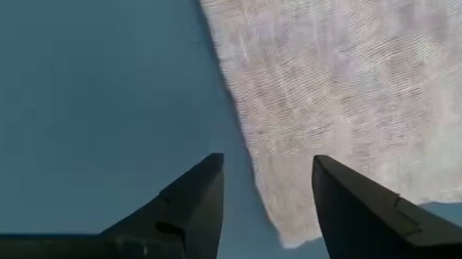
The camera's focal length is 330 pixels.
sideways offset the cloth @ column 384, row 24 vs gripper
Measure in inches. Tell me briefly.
Approximately 2.0 inches right.

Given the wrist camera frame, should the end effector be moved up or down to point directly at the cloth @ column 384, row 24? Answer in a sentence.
Go up.

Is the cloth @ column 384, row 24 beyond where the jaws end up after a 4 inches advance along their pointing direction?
nope

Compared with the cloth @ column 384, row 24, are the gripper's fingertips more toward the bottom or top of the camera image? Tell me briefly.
The gripper's fingertips are nearer the bottom of the camera image than the cloth @ column 384, row 24.

